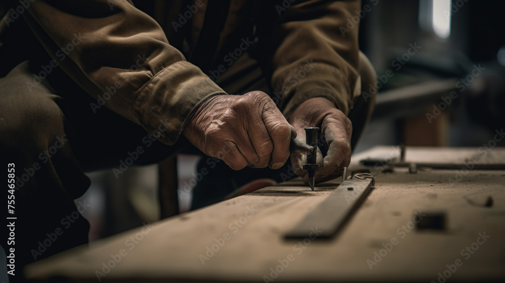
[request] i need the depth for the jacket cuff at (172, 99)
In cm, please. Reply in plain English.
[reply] From where the picture was taken, the jacket cuff at (172, 99) is about 83.5 centimeters away.
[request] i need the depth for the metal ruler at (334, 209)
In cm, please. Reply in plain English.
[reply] From where the picture was taken, the metal ruler at (334, 209) is about 65.6 centimeters away.
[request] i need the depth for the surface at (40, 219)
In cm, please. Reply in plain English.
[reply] From where the picture was taken, the surface at (40, 219) is about 86.7 centimeters away.
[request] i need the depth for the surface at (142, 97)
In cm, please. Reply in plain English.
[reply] From where the picture was taken, the surface at (142, 97) is about 85.1 centimeters away.
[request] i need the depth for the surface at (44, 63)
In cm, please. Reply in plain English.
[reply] From where the picture was taken, the surface at (44, 63) is about 101.7 centimeters away.
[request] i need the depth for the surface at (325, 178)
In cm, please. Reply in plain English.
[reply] From where the picture was taken, the surface at (325, 178) is about 92.6 centimeters away.
